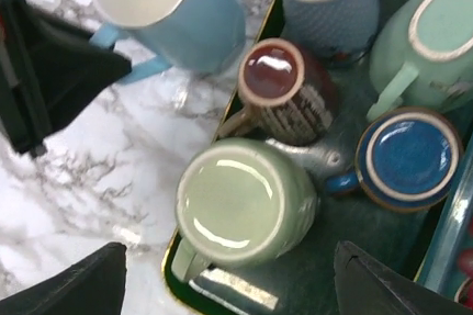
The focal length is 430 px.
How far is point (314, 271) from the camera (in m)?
0.342
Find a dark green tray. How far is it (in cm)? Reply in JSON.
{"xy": [279, 303], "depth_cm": 34.9}
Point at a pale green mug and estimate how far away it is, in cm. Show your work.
Pixel: (247, 203)
Edge pixels: (220, 140), (252, 265)
Size in the image = √((252 − 220)² + (265 − 140)²) = 129 px
Physical size ≈ 8.0 cm
Distance from the camera = focal length × physical size / size in the image = 430 × 8.0 / 129 = 26.7 cm
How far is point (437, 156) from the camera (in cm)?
24.4
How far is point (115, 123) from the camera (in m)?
0.396
